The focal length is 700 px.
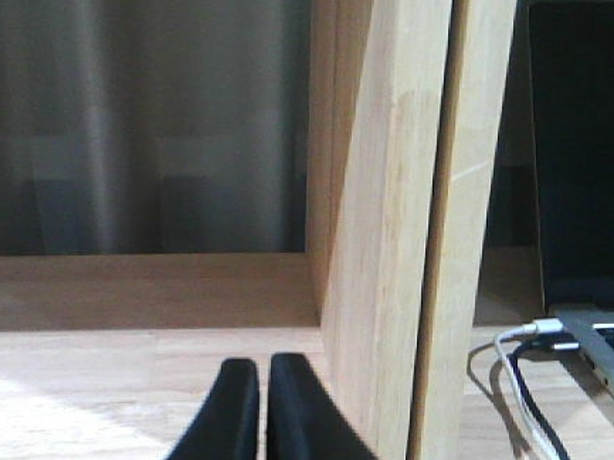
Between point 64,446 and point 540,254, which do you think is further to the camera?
point 540,254

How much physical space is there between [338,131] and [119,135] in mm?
286

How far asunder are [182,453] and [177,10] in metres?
0.547

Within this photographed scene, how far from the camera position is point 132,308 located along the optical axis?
49.6 centimetres

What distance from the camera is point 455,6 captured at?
0.817ft

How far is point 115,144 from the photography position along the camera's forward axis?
0.611 m

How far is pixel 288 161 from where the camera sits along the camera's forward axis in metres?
0.626

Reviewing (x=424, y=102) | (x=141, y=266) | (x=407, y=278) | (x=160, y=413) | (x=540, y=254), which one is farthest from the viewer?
(x=141, y=266)

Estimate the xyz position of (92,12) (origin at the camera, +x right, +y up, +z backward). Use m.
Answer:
(-0.177, 0.180, -0.570)

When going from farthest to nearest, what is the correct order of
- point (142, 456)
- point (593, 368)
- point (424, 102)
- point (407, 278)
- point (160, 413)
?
point (593, 368) → point (160, 413) → point (142, 456) → point (407, 278) → point (424, 102)

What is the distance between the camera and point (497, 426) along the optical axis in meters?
0.397

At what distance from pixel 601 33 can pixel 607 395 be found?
10.10 inches

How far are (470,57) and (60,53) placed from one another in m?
0.431

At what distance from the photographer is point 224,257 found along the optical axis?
584 millimetres

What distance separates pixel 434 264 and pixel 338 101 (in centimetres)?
14.1

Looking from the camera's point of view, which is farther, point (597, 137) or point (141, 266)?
point (141, 266)

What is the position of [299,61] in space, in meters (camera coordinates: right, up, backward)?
(-0.006, 0.143, -0.594)

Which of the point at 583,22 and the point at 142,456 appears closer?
the point at 142,456

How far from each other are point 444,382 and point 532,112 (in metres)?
0.278

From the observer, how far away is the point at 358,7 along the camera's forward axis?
32.1 cm

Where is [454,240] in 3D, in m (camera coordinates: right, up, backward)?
(0.057, -0.004, -0.278)

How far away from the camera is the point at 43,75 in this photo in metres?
0.584

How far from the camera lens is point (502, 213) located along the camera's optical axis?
0.593 metres
